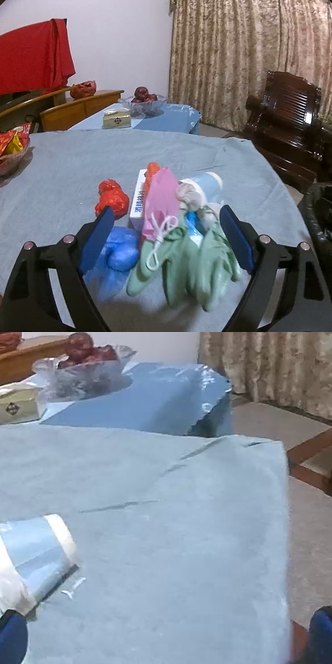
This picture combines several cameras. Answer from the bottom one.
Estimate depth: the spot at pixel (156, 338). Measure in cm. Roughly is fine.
225 centimetres, roughly.
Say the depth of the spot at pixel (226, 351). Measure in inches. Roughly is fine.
I'd say 93 inches.
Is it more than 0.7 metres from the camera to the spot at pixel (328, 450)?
Yep
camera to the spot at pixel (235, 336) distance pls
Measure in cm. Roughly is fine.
Roughly 226 centimetres.
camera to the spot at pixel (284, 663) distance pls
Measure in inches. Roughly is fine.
It's roughly 8 inches from the lens.
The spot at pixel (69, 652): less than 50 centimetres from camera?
Yep
